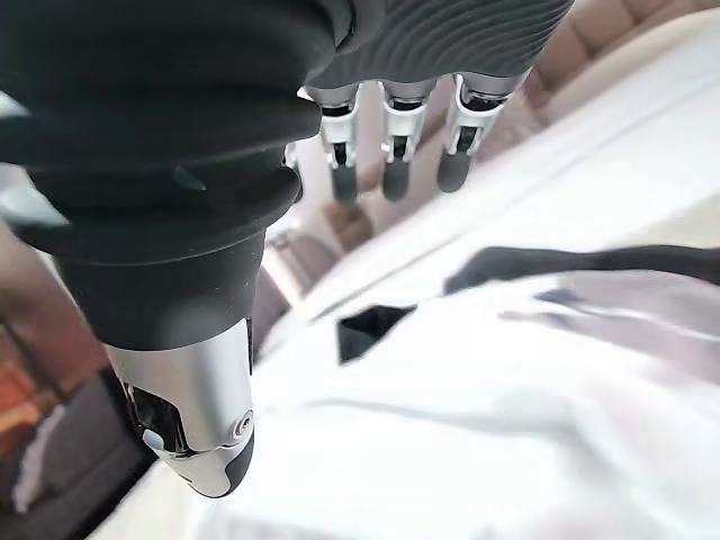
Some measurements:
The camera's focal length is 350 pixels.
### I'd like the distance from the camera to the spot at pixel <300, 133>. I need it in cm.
Close to 6.7 cm.

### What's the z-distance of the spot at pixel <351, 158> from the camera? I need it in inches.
About 6.4 in.

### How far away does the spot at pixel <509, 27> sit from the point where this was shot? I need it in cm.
8.0 cm, roughly.

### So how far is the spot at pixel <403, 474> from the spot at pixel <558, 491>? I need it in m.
Straight line: 0.069 m.

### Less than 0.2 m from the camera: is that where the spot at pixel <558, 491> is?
yes

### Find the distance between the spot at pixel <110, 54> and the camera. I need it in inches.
Its depth is about 1.8 in.

